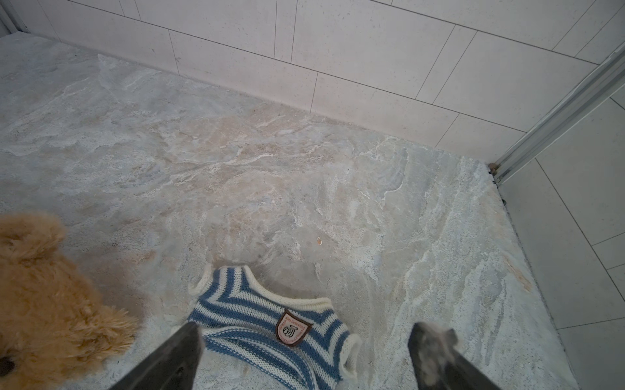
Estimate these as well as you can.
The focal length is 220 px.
The arm's lateral step to align the jaws with the striped shirt seen at x=250, y=314 is 54 mm left.
The striped shirt seen at x=250, y=314 lies ahead of the gripper tips, along the gripper axis, by 108 mm.
